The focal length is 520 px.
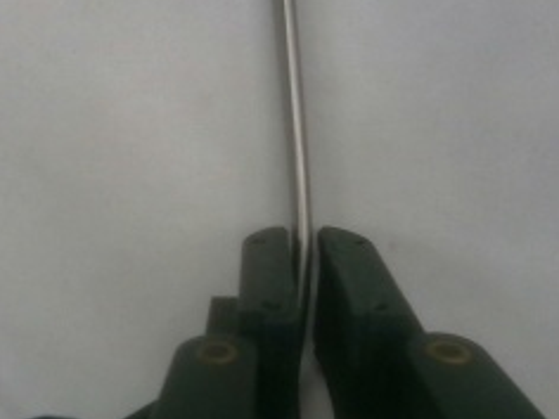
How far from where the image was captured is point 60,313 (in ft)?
0.369

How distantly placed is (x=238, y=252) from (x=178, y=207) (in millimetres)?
17

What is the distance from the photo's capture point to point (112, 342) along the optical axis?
112 millimetres

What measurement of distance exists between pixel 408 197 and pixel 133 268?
6.2 cm

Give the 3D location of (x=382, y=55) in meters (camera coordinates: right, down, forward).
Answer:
(0.022, -0.033, 0.115)

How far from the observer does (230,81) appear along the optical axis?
0.116 meters

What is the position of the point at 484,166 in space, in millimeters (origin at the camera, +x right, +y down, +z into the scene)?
(44, -9, 113)

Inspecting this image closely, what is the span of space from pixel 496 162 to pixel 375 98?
1.15 inches

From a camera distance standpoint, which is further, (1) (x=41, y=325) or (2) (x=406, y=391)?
(1) (x=41, y=325)

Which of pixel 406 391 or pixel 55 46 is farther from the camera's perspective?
pixel 55 46

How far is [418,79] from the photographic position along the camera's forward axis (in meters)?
0.114

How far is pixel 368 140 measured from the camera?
0.114 m

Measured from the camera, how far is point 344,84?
0.115 metres

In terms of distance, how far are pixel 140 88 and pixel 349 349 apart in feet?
0.249

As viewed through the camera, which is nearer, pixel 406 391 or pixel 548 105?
pixel 406 391

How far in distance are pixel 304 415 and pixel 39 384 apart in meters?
0.062

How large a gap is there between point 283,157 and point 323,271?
3.5 cm

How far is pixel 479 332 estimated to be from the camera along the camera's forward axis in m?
0.110

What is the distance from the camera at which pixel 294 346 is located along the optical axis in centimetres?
7.2

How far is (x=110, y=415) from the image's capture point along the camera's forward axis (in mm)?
110

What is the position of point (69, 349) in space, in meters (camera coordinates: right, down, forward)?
(-0.047, 0.031, 0.112)
